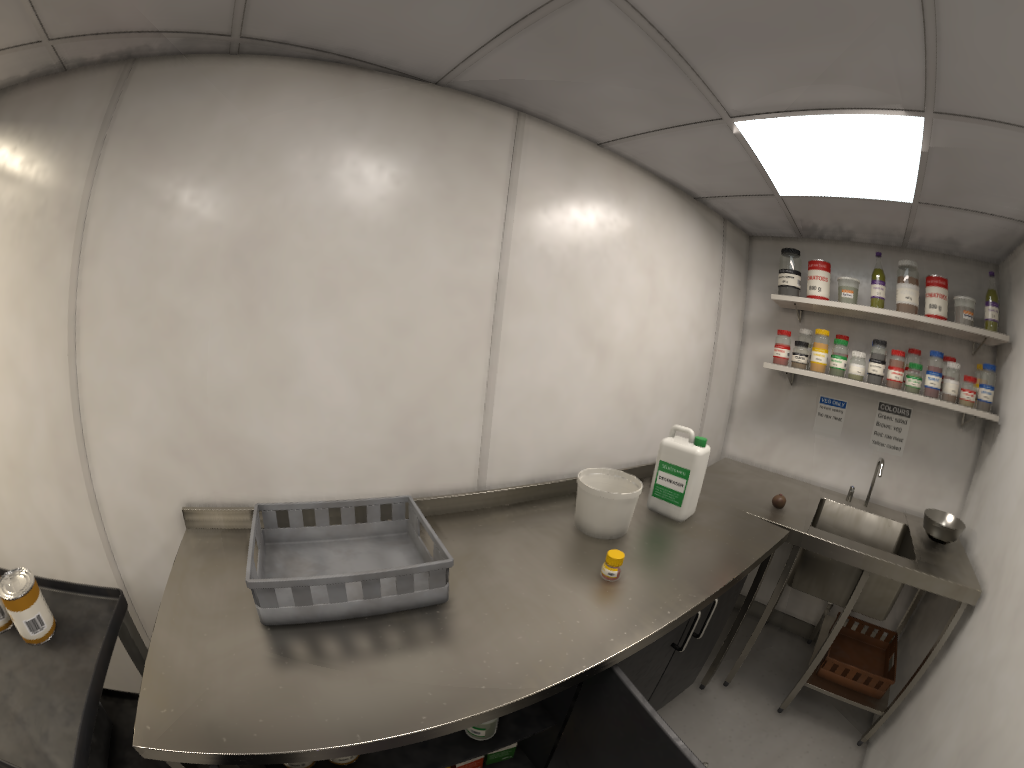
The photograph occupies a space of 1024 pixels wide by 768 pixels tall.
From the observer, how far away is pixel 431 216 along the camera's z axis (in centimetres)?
95.7

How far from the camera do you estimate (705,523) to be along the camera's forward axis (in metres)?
1.171

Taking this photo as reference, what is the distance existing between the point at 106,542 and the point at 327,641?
81.7cm

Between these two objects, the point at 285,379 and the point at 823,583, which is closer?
the point at 285,379

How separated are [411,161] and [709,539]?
142.2 centimetres

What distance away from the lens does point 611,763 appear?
1.779ft

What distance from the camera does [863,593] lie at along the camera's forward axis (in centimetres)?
88.0

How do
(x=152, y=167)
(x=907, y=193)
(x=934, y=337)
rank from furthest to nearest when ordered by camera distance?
(x=934, y=337), (x=907, y=193), (x=152, y=167)

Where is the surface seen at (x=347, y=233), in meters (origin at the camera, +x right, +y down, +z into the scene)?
(-0.410, -0.375, 0.857)

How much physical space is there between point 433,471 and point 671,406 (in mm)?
1088

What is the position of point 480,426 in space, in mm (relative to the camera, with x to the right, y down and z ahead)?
(-94, 127, 1156)

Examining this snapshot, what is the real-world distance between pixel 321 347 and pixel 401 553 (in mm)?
550

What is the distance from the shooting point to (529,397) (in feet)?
4.023

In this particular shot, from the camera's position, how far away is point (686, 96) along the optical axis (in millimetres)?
762

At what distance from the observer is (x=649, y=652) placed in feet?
2.741

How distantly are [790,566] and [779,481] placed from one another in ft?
1.968

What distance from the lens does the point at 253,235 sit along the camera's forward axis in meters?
0.738

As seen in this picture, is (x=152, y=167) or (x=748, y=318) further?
(x=748, y=318)

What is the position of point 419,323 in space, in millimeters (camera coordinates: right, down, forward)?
(-246, -161, 1002)

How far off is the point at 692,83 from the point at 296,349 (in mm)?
1204

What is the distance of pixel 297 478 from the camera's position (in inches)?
35.51

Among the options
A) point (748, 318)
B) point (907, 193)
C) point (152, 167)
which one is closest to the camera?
point (152, 167)

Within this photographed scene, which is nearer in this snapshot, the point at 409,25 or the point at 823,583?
the point at 409,25
